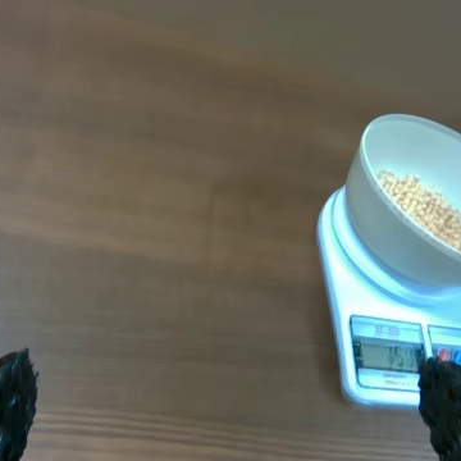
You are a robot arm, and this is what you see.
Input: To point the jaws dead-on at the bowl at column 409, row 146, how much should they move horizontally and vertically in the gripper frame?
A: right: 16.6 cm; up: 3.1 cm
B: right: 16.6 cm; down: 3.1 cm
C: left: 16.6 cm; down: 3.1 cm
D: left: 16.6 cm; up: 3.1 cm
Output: B
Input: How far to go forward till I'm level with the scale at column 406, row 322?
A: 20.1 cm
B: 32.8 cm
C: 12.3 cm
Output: A
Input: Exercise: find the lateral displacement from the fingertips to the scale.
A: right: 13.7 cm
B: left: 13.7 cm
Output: A
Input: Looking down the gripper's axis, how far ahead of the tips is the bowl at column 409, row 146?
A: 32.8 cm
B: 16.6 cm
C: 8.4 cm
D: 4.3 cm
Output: A
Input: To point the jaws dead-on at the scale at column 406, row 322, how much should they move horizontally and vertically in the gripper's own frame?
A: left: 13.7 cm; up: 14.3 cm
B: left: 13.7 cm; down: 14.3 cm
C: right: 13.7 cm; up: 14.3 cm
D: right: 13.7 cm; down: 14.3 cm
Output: D
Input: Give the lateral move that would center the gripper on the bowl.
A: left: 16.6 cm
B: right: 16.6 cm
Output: B
